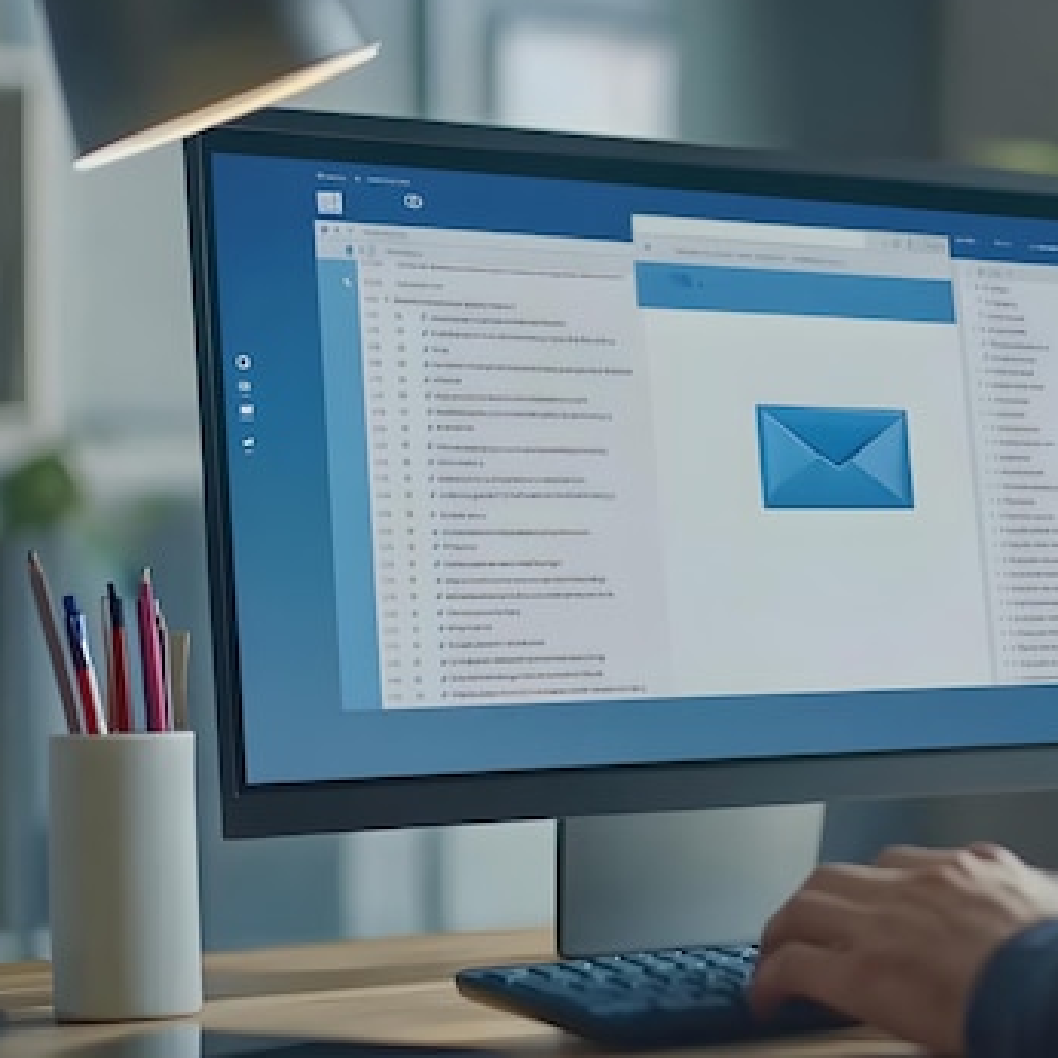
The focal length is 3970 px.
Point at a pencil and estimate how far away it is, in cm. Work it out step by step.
Position in the image: (53, 640)
Edges: (32, 551), (77, 732)
Size in pixels = sqrt((77 - 32)^2 + (732 - 551)^2) = 187 px
Actual size: about 7.8 cm
Distance = focal length * actual size / size in pixels = 3970 * 7.8 / 187 = 165.6 cm
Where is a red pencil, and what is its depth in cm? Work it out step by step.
Position in the image: (151, 655)
Edges: (142, 567), (160, 729)
Size in pixels = sqrt((160 - 142)^2 + (729 - 567)^2) = 163 px
Actual size: about 6.8 cm
Distance = focal length * actual size / size in pixels = 3970 * 6.8 / 163 = 165.6 cm
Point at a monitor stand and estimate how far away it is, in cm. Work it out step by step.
Position in the image: (680, 876)
Edges: (561, 900), (817, 845)
Size in pixels = sqrt((817 - 561)^2 + (900 - 845)^2) = 262 px
Actual size: about 11.9 cm
Distance = focal length * actual size / size in pixels = 3970 * 11.9 / 262 = 180.3 cm
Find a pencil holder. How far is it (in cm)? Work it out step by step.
Position in the image: (123, 876)
Edges: (117, 735), (129, 1019)
Size in pixels = sqrt((129 - 117)^2 + (1019 - 735)^2) = 284 px
Actual size: about 11.7 cm
Distance = focal length * actual size / size in pixels = 3970 * 11.7 / 284 = 163.6 cm
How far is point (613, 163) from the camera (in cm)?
178.9
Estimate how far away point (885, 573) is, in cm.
182.6
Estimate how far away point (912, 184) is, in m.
1.878
